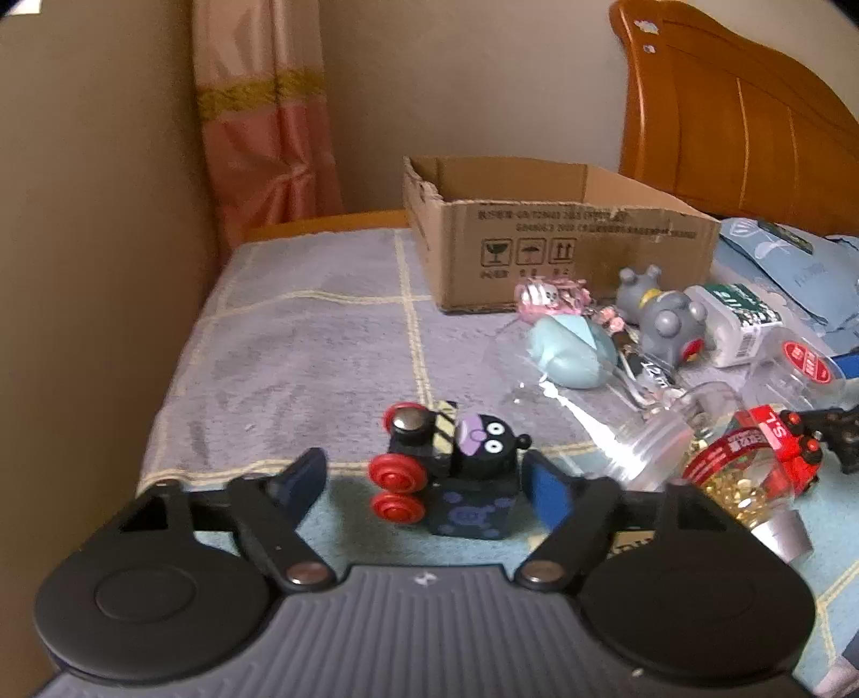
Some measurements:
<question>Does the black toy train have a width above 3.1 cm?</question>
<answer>yes</answer>
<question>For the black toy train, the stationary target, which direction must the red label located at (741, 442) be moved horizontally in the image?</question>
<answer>left</answer>
